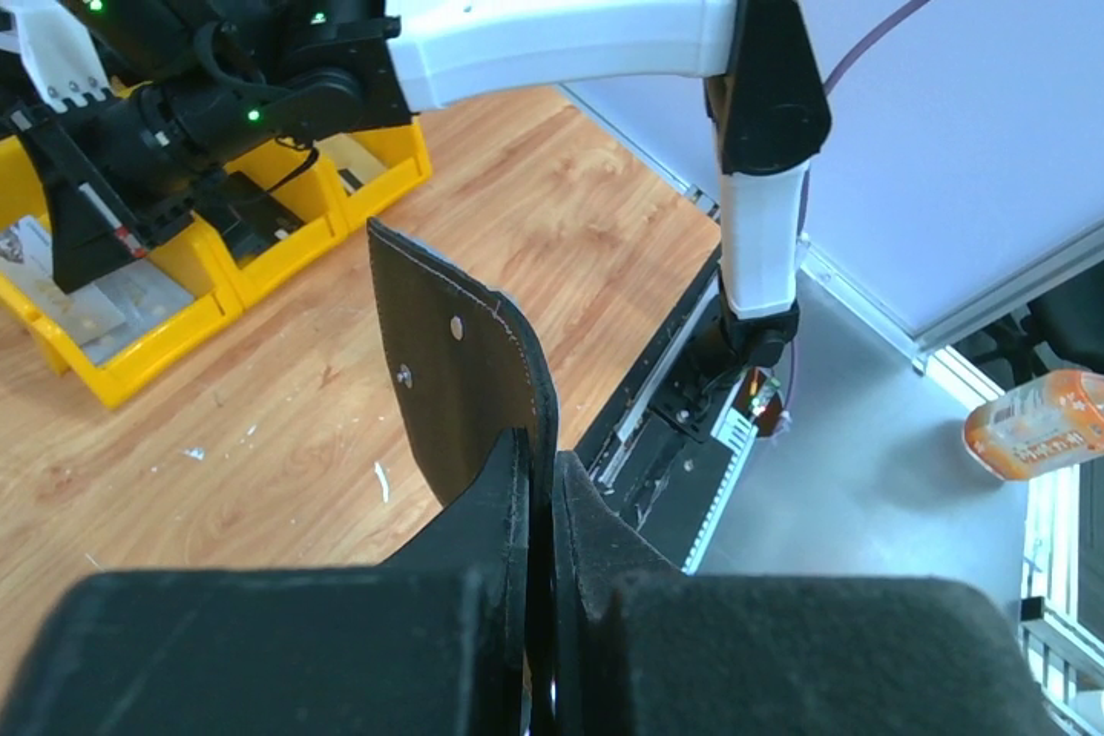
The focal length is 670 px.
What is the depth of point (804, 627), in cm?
3.3
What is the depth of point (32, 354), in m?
0.470
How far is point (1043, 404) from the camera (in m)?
0.766
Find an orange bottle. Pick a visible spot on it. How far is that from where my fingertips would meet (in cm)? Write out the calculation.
Where the fingertips would meet: at (545, 457), depth ≈ 14.9 cm
Orange bottle: at (1058, 422), depth ≈ 75.2 cm
Forward = object depth - fingertip depth = 75.2 - 14.9 = 60.3 cm
Right of the fingertips ≈ 58.7 cm
Down from the fingertips ≈ 3.6 cm
Total distance = √(forward² + right² + down²) = √(60.3² + 58.7² + 3.6²) = 84.2 cm
